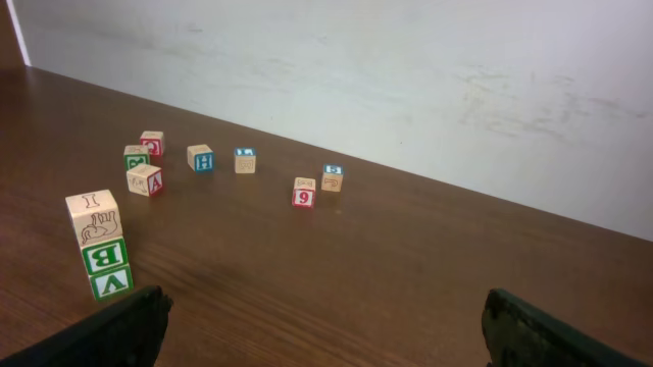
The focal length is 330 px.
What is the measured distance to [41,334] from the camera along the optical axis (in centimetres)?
25.4

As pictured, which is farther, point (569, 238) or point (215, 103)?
point (215, 103)

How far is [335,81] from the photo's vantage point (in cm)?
60.6

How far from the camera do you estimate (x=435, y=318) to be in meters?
0.325

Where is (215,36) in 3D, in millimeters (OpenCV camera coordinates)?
(-213, -289, 650)

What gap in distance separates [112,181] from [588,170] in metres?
0.715

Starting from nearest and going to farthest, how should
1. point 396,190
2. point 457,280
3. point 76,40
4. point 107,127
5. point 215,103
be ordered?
point 457,280 < point 396,190 < point 107,127 < point 215,103 < point 76,40

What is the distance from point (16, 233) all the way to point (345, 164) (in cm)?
46.0

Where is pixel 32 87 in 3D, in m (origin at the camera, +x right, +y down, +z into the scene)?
(-0.648, -0.212, 0.729)

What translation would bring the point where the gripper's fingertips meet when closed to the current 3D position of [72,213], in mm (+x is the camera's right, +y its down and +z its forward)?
(-186, -12, 149)

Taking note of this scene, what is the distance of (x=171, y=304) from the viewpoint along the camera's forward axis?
0.962 ft

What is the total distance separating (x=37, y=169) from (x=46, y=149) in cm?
7.1

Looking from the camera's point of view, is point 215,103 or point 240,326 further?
point 215,103

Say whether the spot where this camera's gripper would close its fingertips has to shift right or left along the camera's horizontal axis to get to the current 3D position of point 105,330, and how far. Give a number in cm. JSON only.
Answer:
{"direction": "left", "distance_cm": 4.6}

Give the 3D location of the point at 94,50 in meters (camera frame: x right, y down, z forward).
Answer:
(-0.536, -0.309, 0.766)

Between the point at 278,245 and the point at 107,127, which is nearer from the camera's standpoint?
the point at 278,245

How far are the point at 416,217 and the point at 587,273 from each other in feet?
0.742

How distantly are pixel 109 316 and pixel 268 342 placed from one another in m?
0.230

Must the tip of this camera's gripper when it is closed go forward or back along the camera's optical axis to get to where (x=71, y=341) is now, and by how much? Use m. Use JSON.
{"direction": "back", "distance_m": 0.033}

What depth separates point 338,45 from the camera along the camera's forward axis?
578 millimetres

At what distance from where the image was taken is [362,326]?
30.4cm

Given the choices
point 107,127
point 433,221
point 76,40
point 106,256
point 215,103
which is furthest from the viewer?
point 76,40

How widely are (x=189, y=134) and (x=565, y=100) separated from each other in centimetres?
63.8

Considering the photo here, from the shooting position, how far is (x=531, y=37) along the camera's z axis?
0.479 metres

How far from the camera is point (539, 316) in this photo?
2.91 inches

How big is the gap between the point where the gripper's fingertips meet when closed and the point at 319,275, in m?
0.267

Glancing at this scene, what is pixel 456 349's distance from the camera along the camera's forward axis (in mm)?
298
